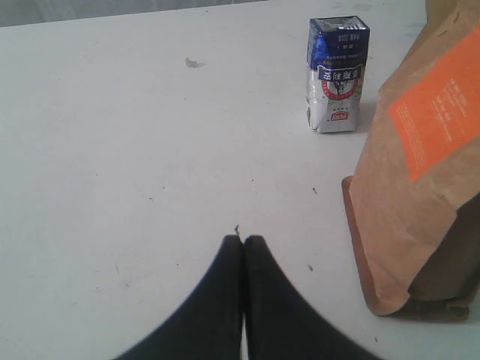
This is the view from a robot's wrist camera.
Q1. Can I get the width of the small blue-white carton near (337, 75)?
(A) 0.050m (B) 0.023m (C) 0.107m
A1. (A) 0.050m

Q2. Work out how long the small blue-white carton near (337, 75) is.
(A) 0.105m (B) 0.180m (C) 0.061m (D) 0.310m
A2. (A) 0.105m

Q3. Compute the depth of the small blue-white carton near (337, 75) in camera coordinates.
(A) 0.468m (B) 0.331m
A3. (B) 0.331m

Q4. Give me the range from the camera to the orange label near (438, 120).
(A) 0.187m (B) 0.042m (C) 0.396m (D) 0.088m
A4. (A) 0.187m

